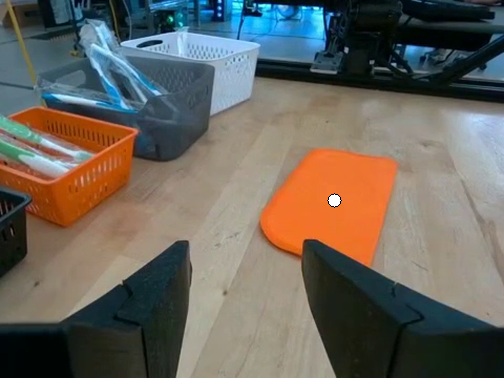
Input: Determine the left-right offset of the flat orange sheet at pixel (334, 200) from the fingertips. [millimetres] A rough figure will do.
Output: Right: 107 millimeters
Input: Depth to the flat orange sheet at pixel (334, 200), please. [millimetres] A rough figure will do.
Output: 328 millimeters
